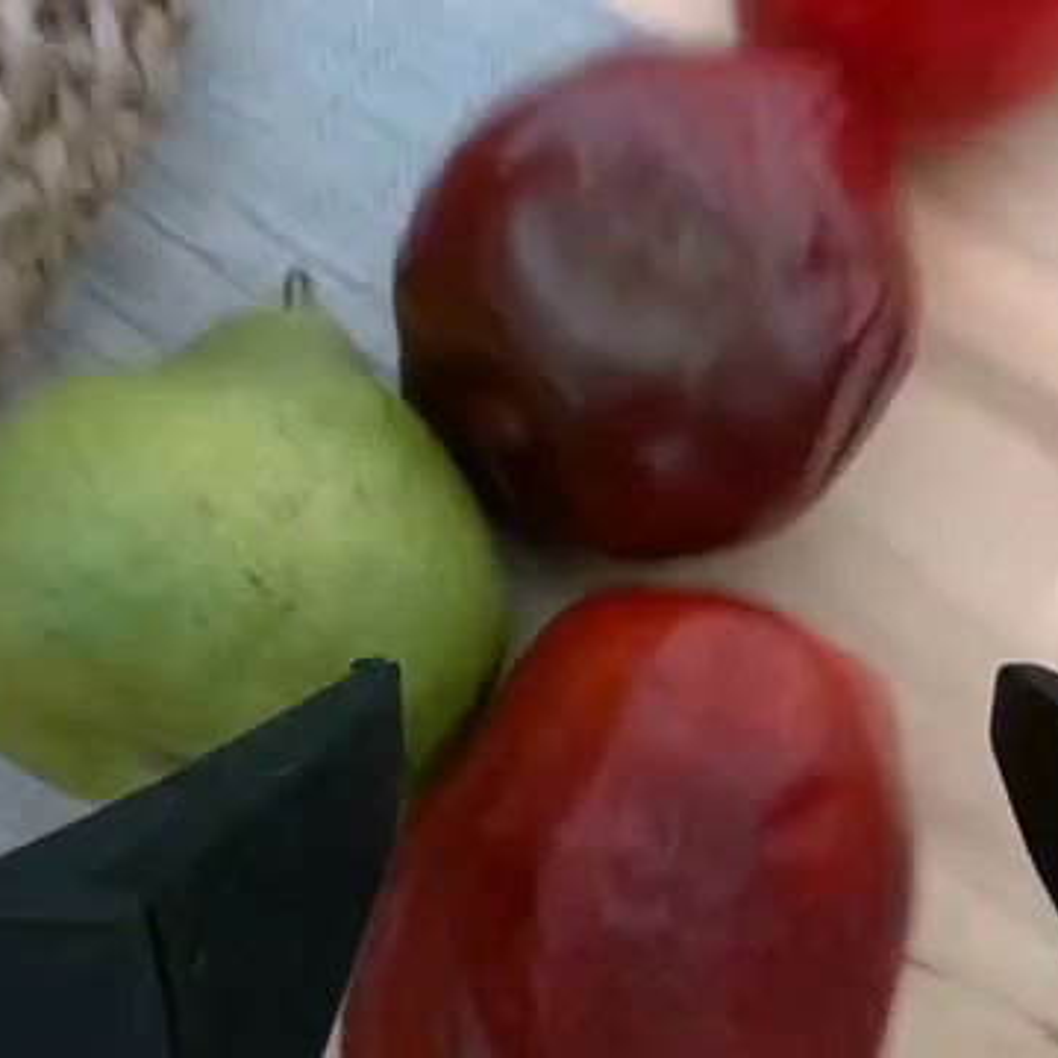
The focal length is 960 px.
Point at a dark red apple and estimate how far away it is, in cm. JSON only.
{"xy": [656, 295], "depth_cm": 12.8}
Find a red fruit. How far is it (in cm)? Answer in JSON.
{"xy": [633, 839], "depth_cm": 10.8}
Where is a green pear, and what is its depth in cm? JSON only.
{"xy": [195, 574], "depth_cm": 11.9}
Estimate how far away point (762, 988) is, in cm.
10.6
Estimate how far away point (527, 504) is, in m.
0.147
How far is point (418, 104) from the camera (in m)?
0.216
